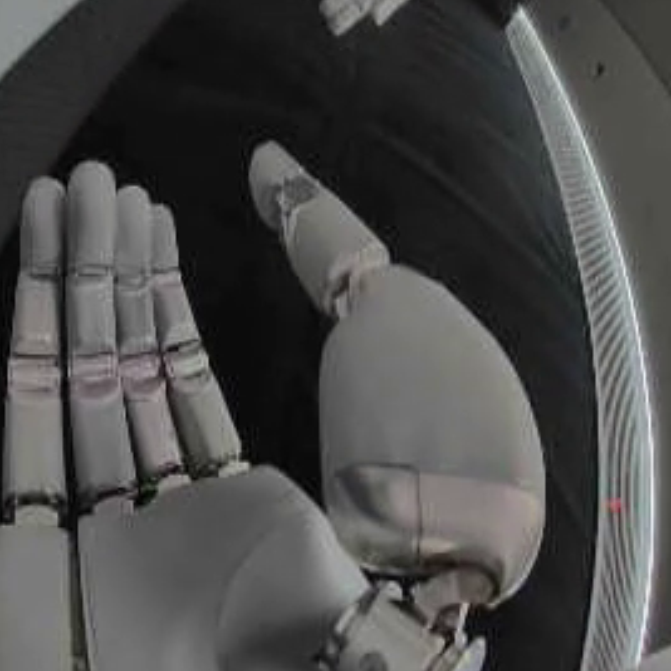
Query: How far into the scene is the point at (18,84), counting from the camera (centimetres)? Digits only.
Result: 13.1
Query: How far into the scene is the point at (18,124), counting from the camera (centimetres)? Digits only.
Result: 14.9
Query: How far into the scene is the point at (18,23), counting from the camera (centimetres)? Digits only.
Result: 10.3
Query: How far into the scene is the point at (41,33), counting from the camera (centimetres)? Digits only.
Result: 12.8
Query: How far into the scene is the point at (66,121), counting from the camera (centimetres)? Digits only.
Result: 21.2
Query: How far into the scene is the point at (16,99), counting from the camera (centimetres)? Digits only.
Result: 13.5
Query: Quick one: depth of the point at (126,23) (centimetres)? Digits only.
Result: 23.3
